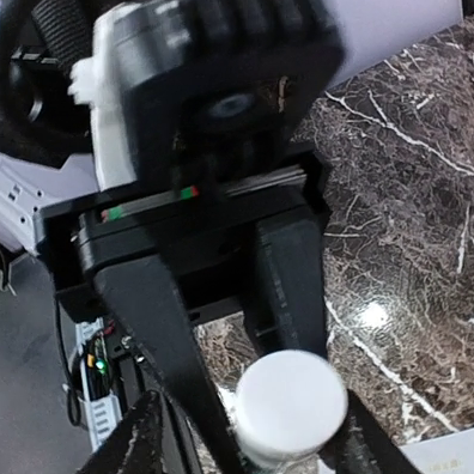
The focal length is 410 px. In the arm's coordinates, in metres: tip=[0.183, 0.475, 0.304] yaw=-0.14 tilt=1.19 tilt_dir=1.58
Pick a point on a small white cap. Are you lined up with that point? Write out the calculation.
Small white cap: pixel (290, 392)
Going straight down, the gripper lands at: (247, 409)
Gap right in the picture ≈ 0.014 m
Gap up in the picture ≈ 0.000 m
Picture right, in the arm's axes = (cos(yaw), sin(yaw)) = (cos(-0.14), sin(-0.14)) = (0.990, -0.140)
Picture up, in the arm's axes = (-sin(yaw), cos(yaw)) = (0.140, 0.990)
Move = gap right * picture right + gap up * picture up = 0.014 * (0.990, -0.140) + 0.000 * (0.140, 0.990) = (0.014, -0.002) m
New position = tip + move = (0.183, 0.475) + (0.014, -0.002) = (0.197, 0.473) m
Length of the move = sqrt(0.014^2 + (-0.002)^2) = 0.014 m
Lined up (within 0.02 m)? 0.014 < 0.02, so yes
